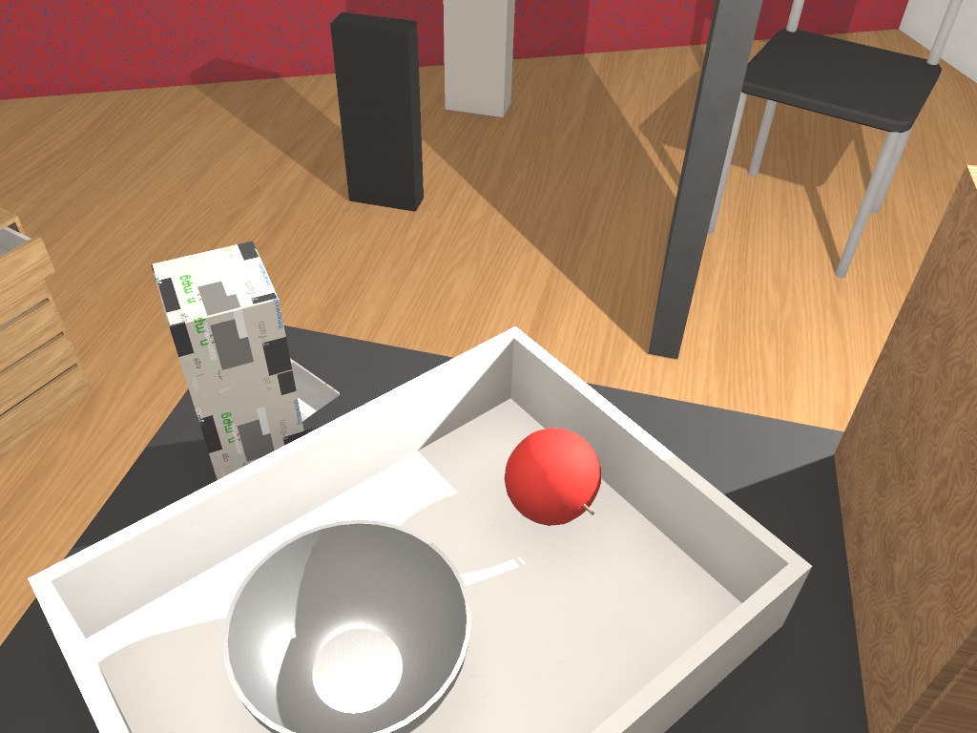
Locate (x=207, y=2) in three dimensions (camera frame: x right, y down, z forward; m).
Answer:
(-0.961, -1.245, 2.900)

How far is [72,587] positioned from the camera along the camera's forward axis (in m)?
0.546

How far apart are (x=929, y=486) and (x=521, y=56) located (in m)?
3.060

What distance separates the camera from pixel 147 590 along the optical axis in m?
0.593

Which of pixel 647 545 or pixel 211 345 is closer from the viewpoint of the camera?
pixel 211 345

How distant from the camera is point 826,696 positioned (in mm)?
565

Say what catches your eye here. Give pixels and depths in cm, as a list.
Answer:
- box (232, 352): 56.3 cm

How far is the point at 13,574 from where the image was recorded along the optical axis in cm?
159.0

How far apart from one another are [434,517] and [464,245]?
70.24 inches

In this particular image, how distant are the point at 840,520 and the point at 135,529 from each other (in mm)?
523

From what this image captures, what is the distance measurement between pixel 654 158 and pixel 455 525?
2.318 meters

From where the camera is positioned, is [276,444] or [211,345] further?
[276,444]

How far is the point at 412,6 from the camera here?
3.065m

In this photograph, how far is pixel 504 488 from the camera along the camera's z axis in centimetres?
68.3

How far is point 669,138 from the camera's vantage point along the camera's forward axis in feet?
9.371

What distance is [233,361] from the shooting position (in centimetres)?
56.7

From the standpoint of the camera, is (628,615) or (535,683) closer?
(535,683)

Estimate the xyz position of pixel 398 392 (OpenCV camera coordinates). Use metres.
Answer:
(-0.070, 0.020, 0.658)
